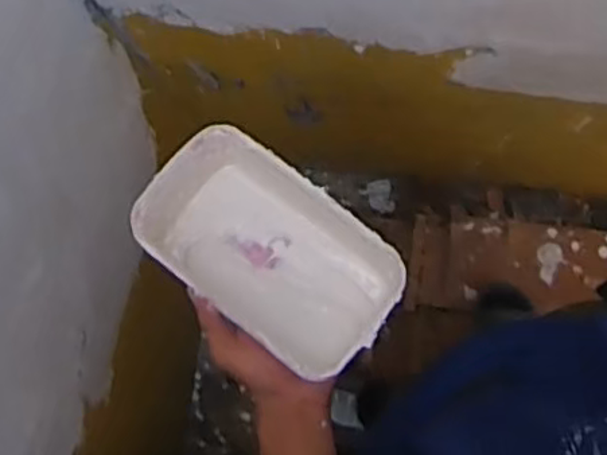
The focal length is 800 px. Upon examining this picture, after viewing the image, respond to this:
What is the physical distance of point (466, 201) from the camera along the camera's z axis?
1.668 meters

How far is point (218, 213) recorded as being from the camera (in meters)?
0.642

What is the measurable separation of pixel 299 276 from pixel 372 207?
3.460ft

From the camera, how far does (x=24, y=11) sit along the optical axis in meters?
0.779

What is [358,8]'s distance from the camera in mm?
889

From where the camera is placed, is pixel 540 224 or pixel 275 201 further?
pixel 540 224

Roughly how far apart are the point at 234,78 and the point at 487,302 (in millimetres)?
723

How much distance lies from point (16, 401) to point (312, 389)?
402 millimetres

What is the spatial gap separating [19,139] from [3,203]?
0.218 ft

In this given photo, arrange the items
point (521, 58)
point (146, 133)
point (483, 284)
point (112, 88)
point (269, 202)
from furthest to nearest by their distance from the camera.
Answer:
point (483, 284) → point (146, 133) → point (112, 88) → point (521, 58) → point (269, 202)

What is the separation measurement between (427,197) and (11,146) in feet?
3.373

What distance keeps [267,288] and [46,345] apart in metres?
0.407

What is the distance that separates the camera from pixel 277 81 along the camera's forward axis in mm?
1207

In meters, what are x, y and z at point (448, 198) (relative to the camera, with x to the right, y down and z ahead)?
(0.301, -0.060, 1.653)

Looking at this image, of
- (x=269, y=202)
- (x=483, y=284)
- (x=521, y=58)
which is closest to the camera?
(x=269, y=202)

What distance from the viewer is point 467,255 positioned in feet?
5.287

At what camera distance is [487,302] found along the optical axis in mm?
1588

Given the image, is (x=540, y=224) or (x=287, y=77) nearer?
(x=287, y=77)

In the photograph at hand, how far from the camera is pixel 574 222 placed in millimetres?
1623

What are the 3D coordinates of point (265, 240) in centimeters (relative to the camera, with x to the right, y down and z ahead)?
(-3.0, 1.0, 64.0)

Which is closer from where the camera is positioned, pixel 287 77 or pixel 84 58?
pixel 84 58

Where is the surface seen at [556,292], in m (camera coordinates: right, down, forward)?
(0.508, 0.131, 1.591)

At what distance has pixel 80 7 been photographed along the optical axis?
35.80 inches
